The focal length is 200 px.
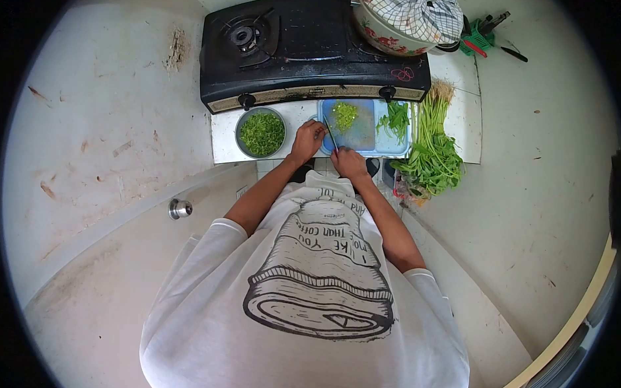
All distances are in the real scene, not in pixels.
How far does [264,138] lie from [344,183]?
293 millimetres

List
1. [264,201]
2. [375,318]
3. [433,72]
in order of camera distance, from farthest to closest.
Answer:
[433,72] → [264,201] → [375,318]

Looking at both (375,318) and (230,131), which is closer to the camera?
(375,318)

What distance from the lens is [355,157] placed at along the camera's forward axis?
1.863 ft

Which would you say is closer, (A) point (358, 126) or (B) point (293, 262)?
(B) point (293, 262)

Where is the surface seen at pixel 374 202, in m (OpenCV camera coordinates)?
(0.155, 0.020, 0.477)

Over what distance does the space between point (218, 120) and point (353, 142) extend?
0.477 m

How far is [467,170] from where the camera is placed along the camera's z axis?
0.724 metres

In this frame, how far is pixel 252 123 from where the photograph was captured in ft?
1.949

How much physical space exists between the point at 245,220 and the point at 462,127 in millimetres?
838

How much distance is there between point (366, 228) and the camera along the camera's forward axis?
16.25 inches

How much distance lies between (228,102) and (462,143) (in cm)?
87.4

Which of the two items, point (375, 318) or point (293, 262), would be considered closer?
point (375, 318)

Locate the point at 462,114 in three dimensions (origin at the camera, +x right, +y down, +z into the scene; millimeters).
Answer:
(611, -329, 604)

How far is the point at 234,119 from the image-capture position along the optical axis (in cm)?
63.7

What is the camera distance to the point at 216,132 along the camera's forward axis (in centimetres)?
64.9

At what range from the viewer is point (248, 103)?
21.93 inches

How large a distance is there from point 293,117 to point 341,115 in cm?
15.8

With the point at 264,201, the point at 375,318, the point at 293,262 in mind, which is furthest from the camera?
the point at 264,201

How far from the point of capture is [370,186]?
19.82 inches

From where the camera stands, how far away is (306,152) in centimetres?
55.0

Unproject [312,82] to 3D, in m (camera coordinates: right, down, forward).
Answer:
(0.004, -0.310, 0.506)

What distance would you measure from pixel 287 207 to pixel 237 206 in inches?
4.05
